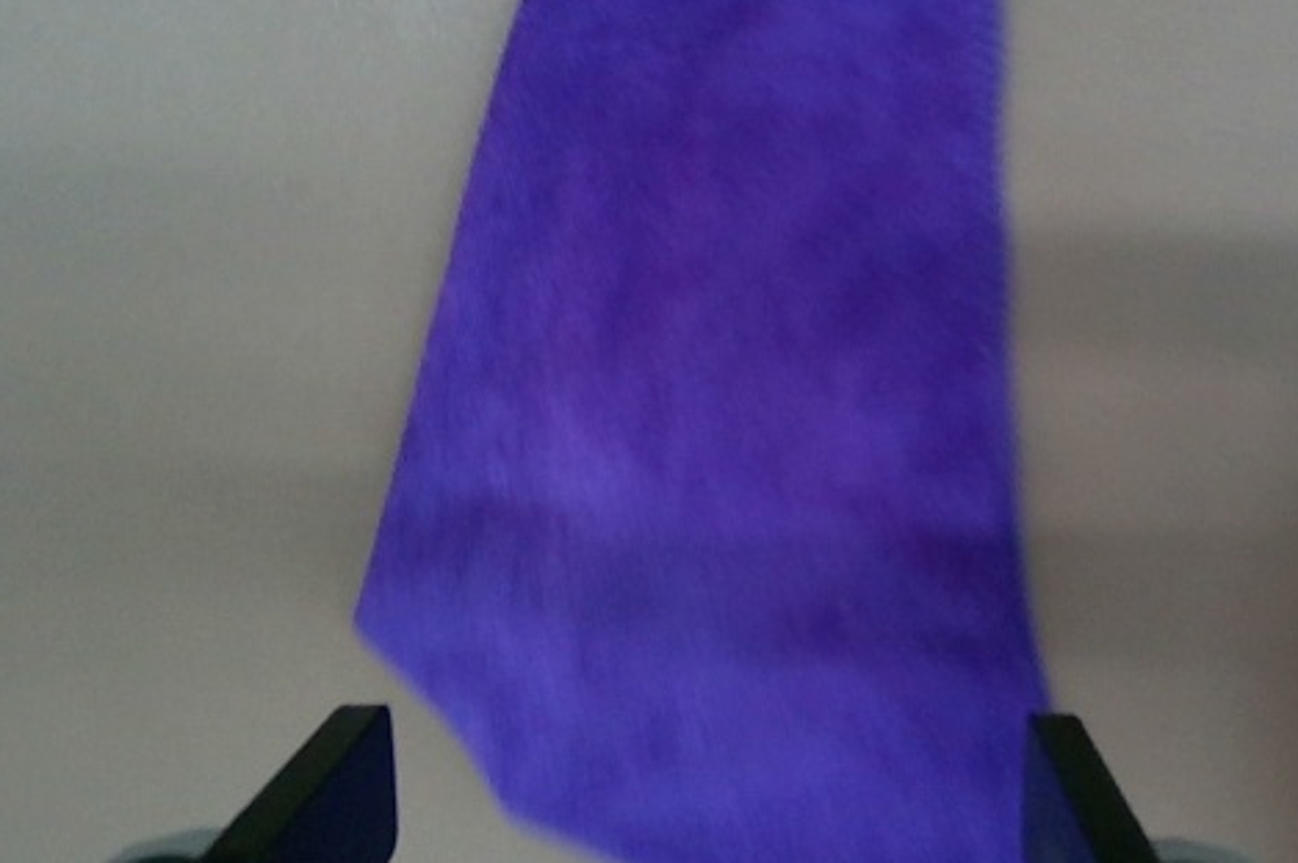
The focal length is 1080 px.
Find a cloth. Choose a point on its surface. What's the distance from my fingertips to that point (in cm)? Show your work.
Where the fingertips would meet: pixel (719, 734), depth ≈ 16.4 cm
Cloth: pixel (729, 421), depth ≈ 27.2 cm
Ahead = object depth − fingertip depth = 27.2 − 16.4 = 10.8 cm
Right of the fingertips ≈ -0.5 cm
Down from the fingertips ≈ -4.0 cm
Total distance = √(ahead² + right² + down²) = √(10.8² + (-0.5)² + (-4.0)²) = 11.5 cm
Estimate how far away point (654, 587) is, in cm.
28.4
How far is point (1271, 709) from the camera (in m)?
0.293
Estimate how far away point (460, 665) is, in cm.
29.3
